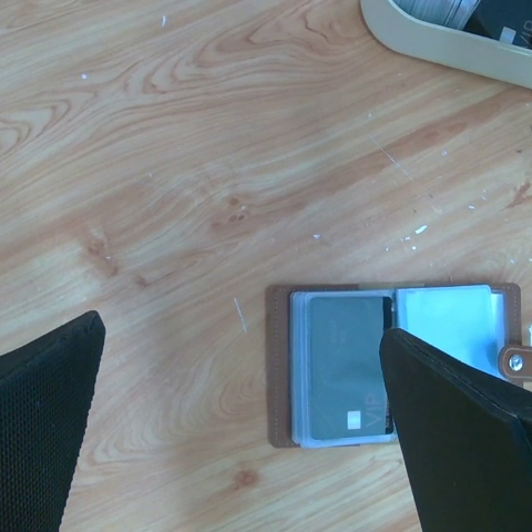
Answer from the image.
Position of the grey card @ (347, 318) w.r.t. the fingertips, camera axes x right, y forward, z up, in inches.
(2.5, 5.7, -0.4)
